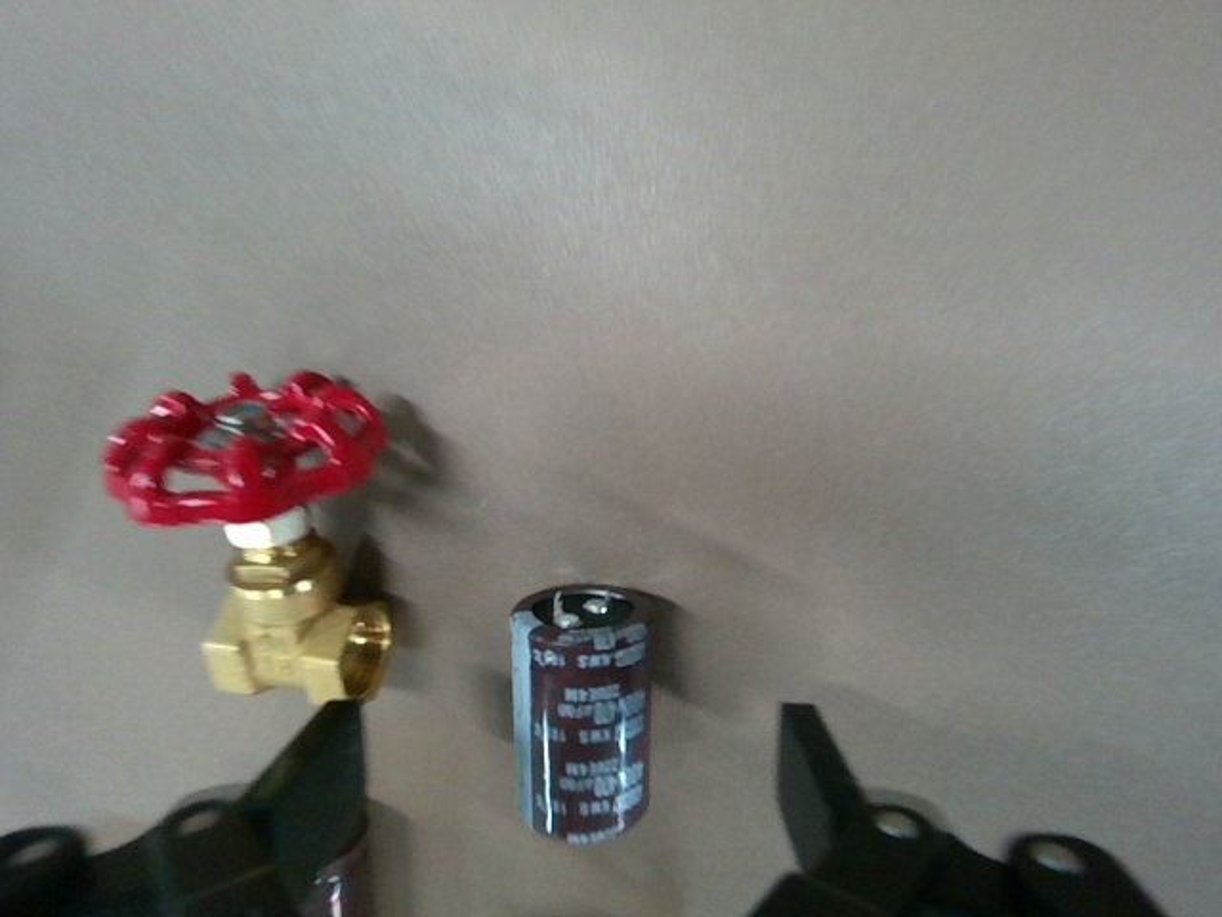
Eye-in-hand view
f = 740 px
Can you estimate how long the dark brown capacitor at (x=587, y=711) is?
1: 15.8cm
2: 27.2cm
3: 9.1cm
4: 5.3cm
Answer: 4
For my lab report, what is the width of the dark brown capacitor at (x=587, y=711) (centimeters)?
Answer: 2.9cm
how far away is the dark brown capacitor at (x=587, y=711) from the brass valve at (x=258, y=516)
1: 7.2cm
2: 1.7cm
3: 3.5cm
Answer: 1
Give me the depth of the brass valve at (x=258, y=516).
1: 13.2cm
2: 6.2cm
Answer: 1
